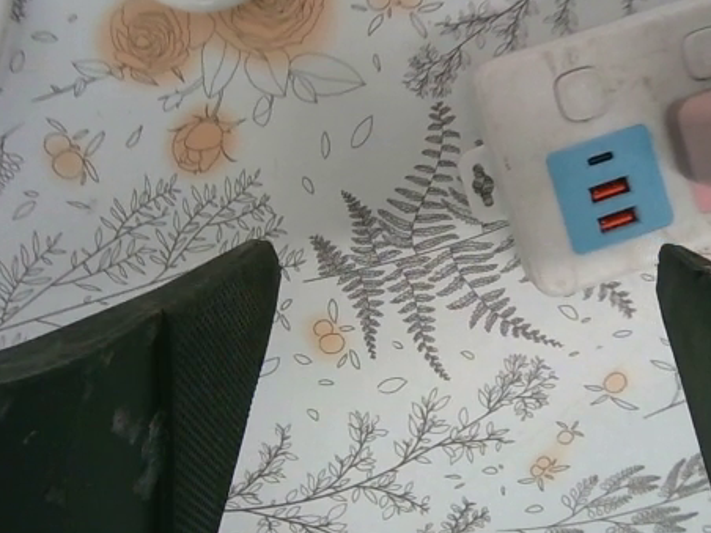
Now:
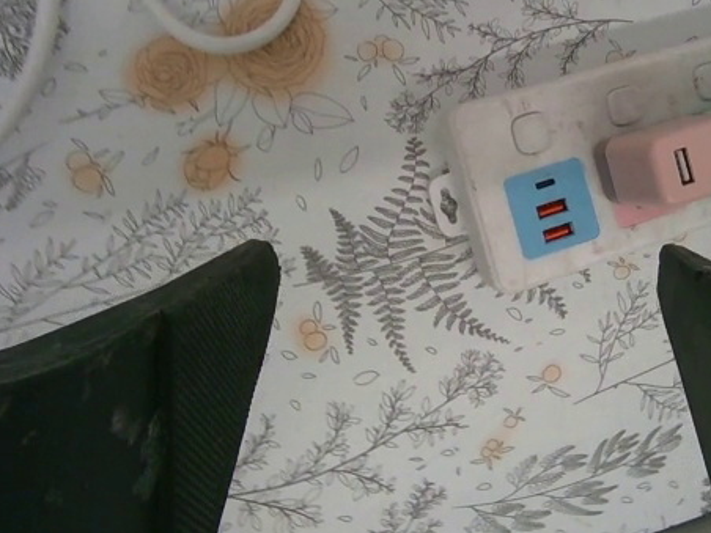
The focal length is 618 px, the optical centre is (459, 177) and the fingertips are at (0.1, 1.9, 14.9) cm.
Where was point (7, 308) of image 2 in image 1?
out of view
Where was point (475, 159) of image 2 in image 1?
[509, 130]
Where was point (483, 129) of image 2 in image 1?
[518, 92]
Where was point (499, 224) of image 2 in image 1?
[540, 210]
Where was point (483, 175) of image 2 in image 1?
[519, 150]
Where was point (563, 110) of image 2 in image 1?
[624, 63]
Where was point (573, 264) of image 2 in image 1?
[638, 259]
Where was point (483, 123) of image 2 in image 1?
[518, 84]
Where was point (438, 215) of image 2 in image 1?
[471, 197]
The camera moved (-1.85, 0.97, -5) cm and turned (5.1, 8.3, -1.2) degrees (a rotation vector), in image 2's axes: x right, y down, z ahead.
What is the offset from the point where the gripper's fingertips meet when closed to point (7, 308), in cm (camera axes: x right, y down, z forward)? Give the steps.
Same point in image 1: out of view, so can't triangulate
Estimated depth ≈ 23.2 cm
Right of the camera ≈ -17.2 cm
Down from the camera ≈ 5.0 cm
From the fingertips = (right, down, depth) − fingertips = (-17.2, 5.0, 23.2) − (0.1, 1.9, 14.9) = (-17.3, 3.1, 8.3) cm
Between the fingers? no
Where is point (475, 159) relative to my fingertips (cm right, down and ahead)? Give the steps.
Same point in image 1: (509, 130)
Lens distortion: small
With the camera's turn undone = (509, 130) rotated by (-5.1, -8.3, 1.2) degrees = (420, 185)
Disparity in x = 420 − 475 = -55 px
Pixels from centre = 420 − 459 = -39 px
Depth = (focal length × move right − pixels from centre × move ahead) ÷ disparity = (618 × (-1.85) − (-39) × (-5)) ÷ (-55) = (-1143.3 − 195) ÷ (-55) = -1338.3 ÷ (-55) = 24.3 cm
Right of the camera = (x − centre x) × depth ÷ focal length = (475 − 459) × 24.3 ÷ 618 = 0.6 cm
Down from the camera = (y − centre y) × depth ÷ focal length = (159 − 177) × 24.3 ÷ 618 = -0.7 cm
From the fingertips = (right, down, depth) − fingertips = (0.6, -0.7, 24.3) − (0.1, 1.9, 14.9) = (0.5, -2.6, 9.4) cm
Between the fingers? no
